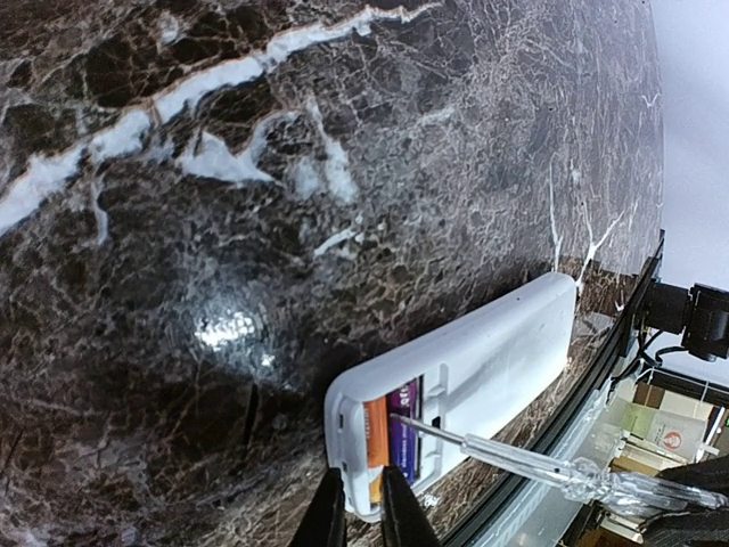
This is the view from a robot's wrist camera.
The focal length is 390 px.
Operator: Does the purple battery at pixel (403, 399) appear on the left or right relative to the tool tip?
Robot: right
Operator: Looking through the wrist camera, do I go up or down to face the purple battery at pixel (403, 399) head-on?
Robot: up
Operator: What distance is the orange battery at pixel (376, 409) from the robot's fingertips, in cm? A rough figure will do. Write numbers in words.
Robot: two centimetres
